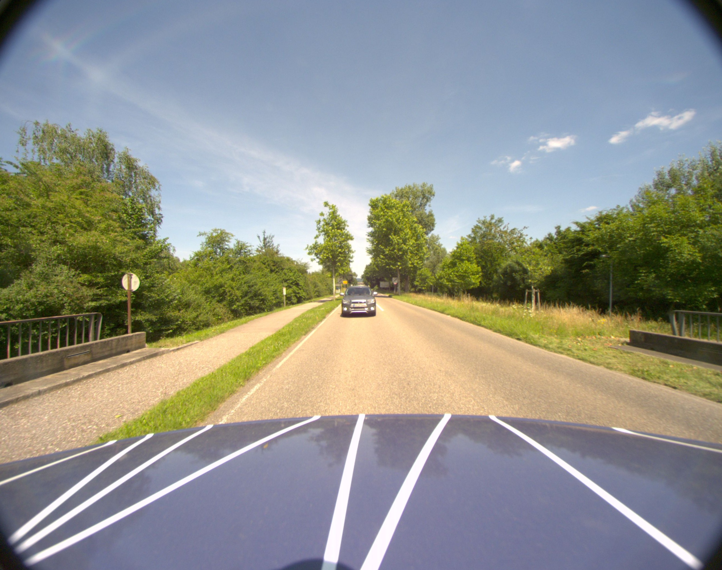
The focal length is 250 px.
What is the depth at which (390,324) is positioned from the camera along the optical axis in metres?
10.8

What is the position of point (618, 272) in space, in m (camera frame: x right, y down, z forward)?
(15.52, -0.94, 15.35)

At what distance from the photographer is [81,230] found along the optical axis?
6.96 metres

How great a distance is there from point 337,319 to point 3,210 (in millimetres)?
11115

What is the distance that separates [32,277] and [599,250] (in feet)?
92.7

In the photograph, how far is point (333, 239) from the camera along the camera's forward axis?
27.3 m

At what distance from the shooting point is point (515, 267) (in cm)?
3134

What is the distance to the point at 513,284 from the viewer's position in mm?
31968

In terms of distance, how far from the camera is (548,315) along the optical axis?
9330mm

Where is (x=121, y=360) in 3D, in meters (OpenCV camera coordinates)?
(-5.44, 1.63, 5.72)

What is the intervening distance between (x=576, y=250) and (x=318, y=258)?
23279 millimetres

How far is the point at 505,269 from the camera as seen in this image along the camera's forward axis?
33.0 meters

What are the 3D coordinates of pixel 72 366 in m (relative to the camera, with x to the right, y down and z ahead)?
(-5.42, 1.47, 4.74)

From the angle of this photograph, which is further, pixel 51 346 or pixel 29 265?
pixel 29 265

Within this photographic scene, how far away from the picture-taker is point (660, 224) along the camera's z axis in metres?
13.4

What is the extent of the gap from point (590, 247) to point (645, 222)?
17.6 feet

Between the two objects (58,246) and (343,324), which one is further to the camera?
(343,324)

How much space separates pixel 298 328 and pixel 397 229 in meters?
27.6

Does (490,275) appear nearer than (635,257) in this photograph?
No

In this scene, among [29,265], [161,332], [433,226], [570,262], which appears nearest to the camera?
[29,265]

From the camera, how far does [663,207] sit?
14.7 meters

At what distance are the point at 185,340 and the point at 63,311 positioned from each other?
3358mm

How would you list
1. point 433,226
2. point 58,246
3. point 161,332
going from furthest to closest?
1. point 433,226
2. point 161,332
3. point 58,246
